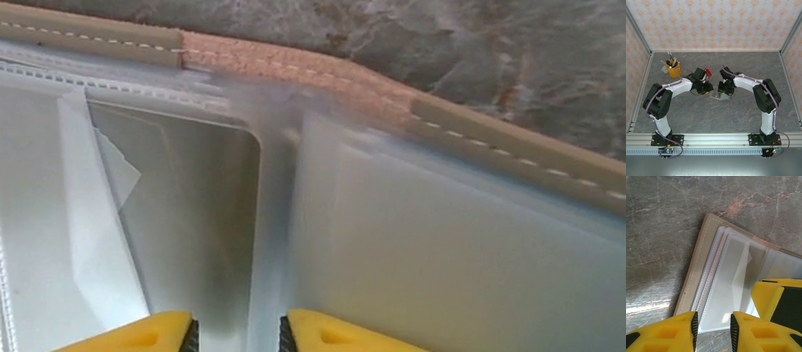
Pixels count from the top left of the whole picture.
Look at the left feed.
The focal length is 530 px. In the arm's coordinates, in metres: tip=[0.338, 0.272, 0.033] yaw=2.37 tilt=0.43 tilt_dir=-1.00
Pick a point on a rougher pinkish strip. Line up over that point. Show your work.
Rougher pinkish strip: pixel (273, 63)
Spot straight below the gripper: (265, 291)
Error right in the picture ≈ 0.000 m
Error up in the picture ≈ 0.045 m
Picture right, in the arm's axes = (cos(yaw), sin(yaw)) = (cos(2.37), sin(2.37)) = (-0.717, 0.697)
Picture up, in the arm's axes = (-sin(yaw), cos(yaw)) = (-0.697, -0.717)
Move = error right × picture right + error up × picture up = 0.000 × (-0.717, 0.697) + 0.045 × (-0.697, -0.717) = (-0.031, -0.032) m
New position = tip + move = (0.338, 0.272) + (-0.031, -0.032) = (0.307, 0.240) m
Distance to move = √((-0.031)² + (-0.032)²) = 0.045 m
Already lined up (within 0.02 m)? 0.045 ≥ 0.02, so no
